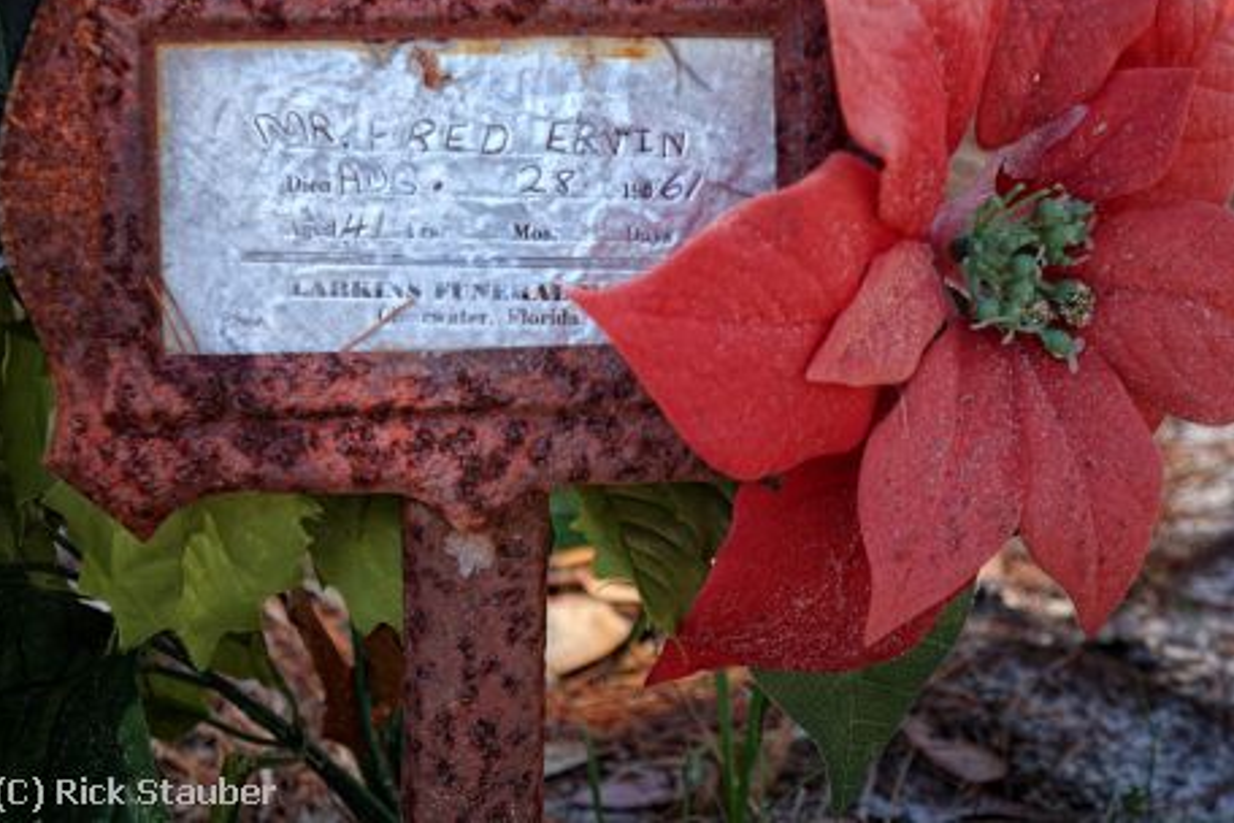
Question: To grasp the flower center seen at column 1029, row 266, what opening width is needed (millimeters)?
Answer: I'd put it at 25 mm.

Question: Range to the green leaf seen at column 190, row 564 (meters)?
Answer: Looks like 0.631 m.

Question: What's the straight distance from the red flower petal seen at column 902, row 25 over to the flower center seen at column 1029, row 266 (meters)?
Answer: approx 0.060 m

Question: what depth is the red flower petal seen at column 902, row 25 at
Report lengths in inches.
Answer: Estimated at 22.2 in.

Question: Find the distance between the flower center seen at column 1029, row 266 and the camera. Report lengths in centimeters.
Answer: Depth: 59.5 cm.

